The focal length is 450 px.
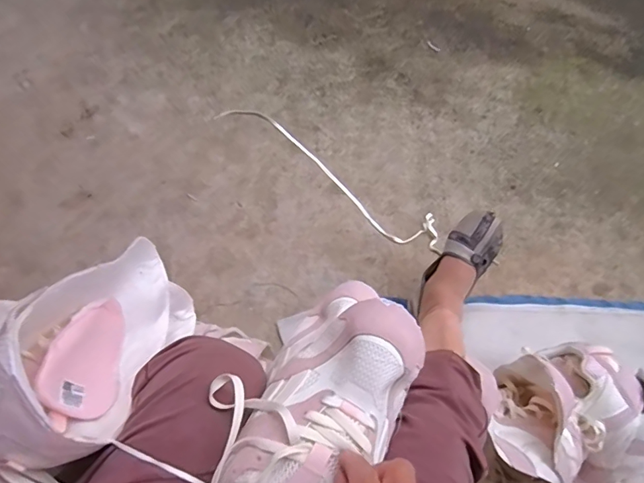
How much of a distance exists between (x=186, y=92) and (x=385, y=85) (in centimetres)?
49.7

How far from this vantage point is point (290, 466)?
349 millimetres

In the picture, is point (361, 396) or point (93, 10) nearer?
point (361, 396)

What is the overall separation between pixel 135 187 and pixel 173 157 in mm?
107

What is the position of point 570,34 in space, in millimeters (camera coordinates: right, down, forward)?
(707, -588, 1287)

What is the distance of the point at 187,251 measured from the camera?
2.962ft

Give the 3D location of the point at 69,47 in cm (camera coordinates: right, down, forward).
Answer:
(-64.9, -49.9, 116.2)

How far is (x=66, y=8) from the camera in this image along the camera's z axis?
1.27 m

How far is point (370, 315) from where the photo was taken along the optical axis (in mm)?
393

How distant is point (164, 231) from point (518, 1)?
1220 mm

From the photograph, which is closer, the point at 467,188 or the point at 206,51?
the point at 467,188

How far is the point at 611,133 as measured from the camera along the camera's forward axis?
1.11 m

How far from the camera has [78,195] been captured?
95.5cm

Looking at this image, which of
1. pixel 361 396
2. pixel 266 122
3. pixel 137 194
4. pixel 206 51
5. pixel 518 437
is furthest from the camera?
pixel 206 51

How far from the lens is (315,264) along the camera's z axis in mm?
887

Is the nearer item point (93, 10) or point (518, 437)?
point (518, 437)

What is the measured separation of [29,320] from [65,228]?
616 mm

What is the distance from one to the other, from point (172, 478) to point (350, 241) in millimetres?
614

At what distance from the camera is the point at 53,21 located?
1224 mm

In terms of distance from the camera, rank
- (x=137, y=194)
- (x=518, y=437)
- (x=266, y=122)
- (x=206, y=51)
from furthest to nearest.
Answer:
(x=206, y=51), (x=266, y=122), (x=137, y=194), (x=518, y=437)

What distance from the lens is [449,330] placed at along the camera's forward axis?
0.66 meters

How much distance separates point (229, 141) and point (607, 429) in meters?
0.88

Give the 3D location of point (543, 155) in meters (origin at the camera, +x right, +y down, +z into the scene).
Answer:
(0.515, -0.199, 1.049)
